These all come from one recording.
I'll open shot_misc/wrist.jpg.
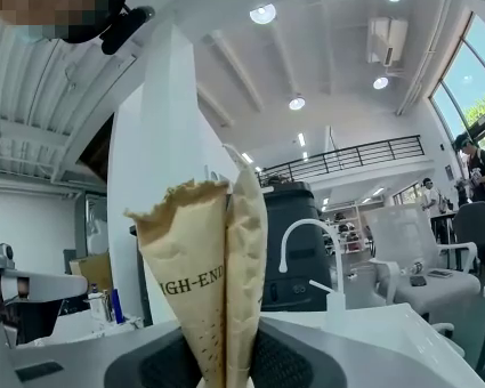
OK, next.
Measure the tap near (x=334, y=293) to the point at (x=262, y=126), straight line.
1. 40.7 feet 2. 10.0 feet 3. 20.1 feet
3
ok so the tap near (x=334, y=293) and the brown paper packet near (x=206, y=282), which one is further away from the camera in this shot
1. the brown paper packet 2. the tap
2
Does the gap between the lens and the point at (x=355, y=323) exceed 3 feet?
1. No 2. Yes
1
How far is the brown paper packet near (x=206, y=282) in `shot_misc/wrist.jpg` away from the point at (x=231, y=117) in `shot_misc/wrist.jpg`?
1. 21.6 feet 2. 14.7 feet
1
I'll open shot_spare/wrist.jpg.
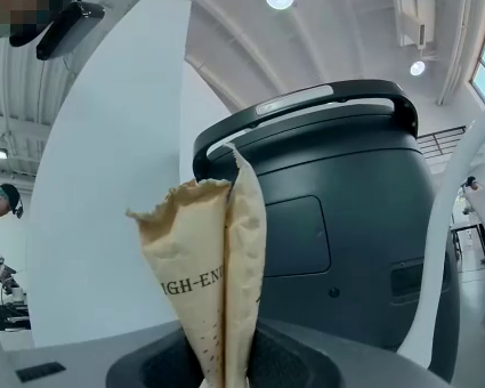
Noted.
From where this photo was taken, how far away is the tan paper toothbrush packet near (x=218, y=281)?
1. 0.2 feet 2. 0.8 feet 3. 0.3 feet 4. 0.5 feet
1
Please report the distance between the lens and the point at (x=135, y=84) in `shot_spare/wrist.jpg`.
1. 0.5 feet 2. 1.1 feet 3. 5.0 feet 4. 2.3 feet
2
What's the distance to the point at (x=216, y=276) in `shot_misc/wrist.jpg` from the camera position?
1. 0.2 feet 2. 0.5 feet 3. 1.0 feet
1
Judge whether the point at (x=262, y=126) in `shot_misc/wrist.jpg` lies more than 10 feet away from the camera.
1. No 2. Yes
2
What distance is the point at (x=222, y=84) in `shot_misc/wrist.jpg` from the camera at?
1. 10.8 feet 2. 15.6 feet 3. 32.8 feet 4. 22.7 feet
2
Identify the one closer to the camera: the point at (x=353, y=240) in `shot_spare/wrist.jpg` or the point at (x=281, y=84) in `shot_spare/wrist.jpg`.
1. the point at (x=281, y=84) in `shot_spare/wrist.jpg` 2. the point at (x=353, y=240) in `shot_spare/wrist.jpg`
2
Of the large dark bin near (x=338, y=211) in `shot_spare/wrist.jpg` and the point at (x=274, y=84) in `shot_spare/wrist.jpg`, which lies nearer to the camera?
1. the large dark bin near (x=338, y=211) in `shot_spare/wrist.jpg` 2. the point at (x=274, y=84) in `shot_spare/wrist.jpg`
1
